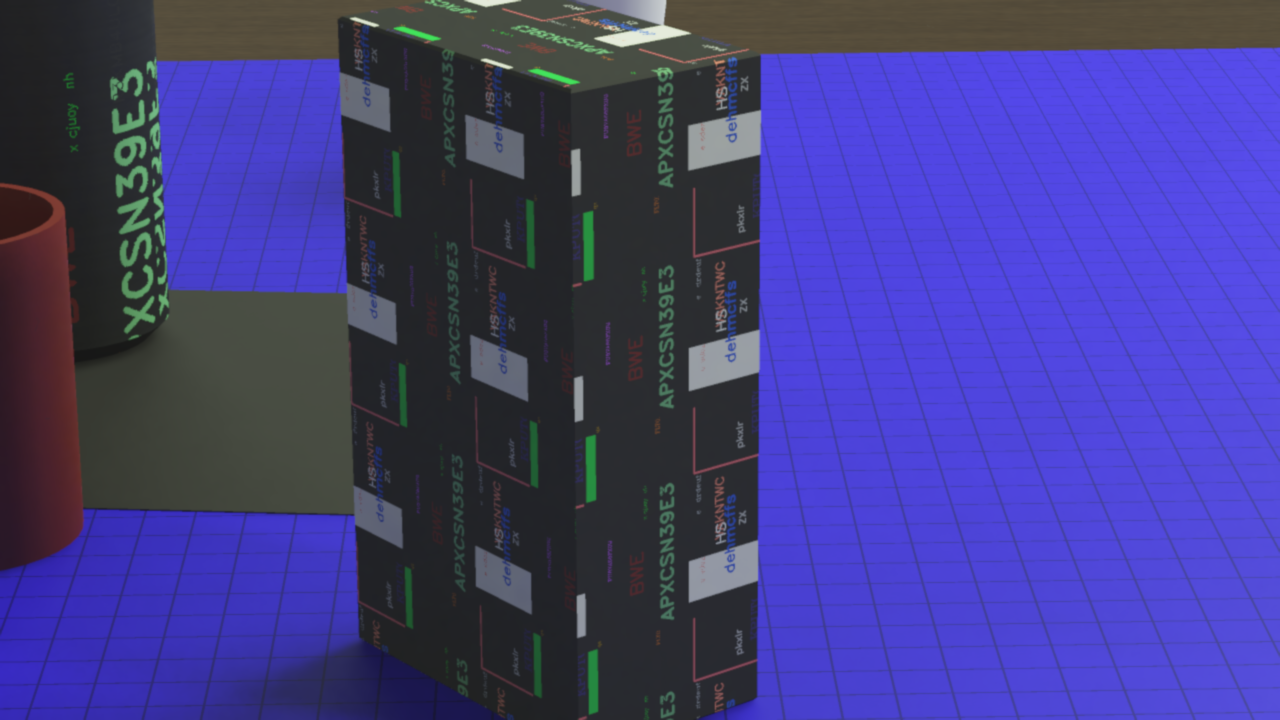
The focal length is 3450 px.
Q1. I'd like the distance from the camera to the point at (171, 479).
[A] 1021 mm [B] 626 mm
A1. [A]

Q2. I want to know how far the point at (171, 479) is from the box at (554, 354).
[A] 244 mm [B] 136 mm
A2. [A]

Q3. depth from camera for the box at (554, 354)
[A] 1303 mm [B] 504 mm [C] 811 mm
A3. [C]

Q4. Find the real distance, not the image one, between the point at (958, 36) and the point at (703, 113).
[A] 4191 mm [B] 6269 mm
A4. [A]

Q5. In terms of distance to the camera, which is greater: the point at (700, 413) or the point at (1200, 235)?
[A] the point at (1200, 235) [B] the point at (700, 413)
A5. [A]

